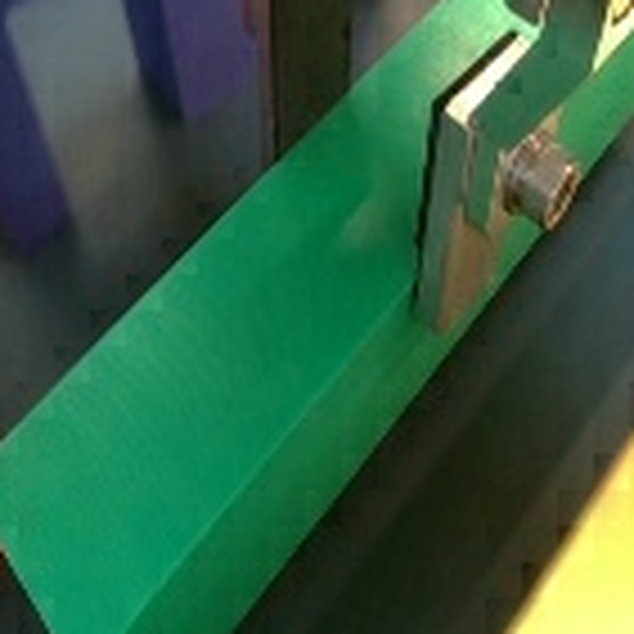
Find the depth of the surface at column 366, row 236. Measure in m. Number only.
0.138

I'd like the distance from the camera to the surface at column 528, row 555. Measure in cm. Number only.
15.9

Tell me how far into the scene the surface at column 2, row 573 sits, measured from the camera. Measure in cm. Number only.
16.2

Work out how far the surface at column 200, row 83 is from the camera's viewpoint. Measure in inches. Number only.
8.9

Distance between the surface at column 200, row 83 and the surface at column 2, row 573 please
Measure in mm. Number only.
124

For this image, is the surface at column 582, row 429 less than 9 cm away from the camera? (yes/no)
no

